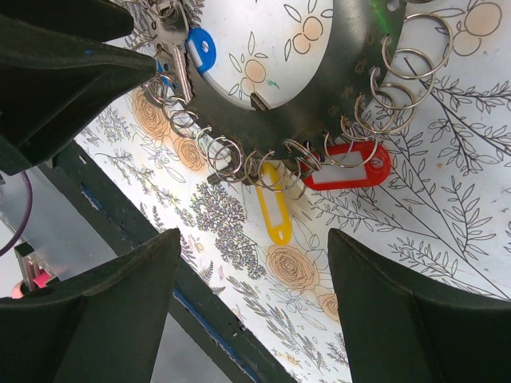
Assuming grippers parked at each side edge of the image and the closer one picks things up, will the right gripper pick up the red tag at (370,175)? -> yes
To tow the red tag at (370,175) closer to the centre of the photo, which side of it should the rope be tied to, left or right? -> left
